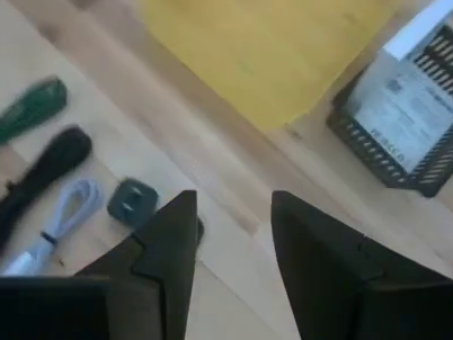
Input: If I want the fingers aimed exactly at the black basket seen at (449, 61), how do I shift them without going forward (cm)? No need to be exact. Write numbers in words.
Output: Right by twenty-four centimetres, up by zero centimetres.
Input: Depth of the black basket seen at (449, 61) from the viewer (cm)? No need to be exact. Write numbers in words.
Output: Thirty-six centimetres.
